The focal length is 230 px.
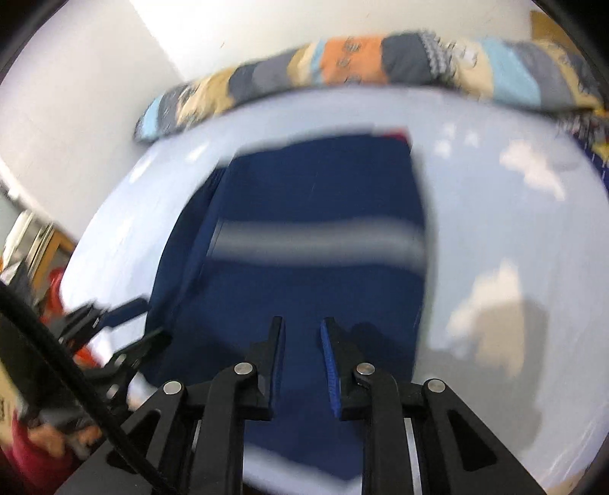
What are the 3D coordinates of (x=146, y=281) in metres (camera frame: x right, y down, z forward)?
(-0.260, 0.034, 0.334)

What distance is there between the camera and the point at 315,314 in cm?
17.8

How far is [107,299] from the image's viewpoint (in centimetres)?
36.4

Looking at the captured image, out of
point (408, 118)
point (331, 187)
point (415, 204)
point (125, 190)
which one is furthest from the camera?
point (125, 190)

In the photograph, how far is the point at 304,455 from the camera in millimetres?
125

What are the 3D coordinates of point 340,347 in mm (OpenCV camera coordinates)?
(17, 36, 94)

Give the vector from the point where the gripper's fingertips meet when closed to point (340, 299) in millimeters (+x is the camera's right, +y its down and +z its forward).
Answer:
(30, -8, 50)

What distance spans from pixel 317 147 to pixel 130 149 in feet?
3.631

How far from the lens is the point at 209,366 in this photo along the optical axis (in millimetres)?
180

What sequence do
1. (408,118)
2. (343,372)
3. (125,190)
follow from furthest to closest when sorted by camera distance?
(125,190) > (408,118) > (343,372)

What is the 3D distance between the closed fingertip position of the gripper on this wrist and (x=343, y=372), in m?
0.054

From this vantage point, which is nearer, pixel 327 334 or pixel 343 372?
pixel 343 372

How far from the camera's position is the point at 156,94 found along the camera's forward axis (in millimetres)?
867

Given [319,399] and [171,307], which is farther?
[171,307]

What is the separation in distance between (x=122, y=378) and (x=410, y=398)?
0.195m

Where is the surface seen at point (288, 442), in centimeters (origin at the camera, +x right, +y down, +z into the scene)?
(-0.9, 13.1, 13.3)

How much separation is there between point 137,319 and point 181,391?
325 mm

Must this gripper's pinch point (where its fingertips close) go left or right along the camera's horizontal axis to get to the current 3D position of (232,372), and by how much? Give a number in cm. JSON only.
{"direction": "left", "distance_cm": 2.5}

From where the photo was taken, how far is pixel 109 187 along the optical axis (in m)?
0.763

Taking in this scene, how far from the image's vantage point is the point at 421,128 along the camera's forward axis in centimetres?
32.1

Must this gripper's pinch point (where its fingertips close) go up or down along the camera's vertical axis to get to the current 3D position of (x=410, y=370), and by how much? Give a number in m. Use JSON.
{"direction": "down", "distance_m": 0.043}

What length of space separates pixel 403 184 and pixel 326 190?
81mm

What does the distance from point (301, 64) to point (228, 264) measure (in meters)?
0.610

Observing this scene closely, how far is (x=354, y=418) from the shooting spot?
65 mm

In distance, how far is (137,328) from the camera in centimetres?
29.0

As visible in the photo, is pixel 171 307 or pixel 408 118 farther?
pixel 408 118

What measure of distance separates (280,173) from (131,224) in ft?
1.522
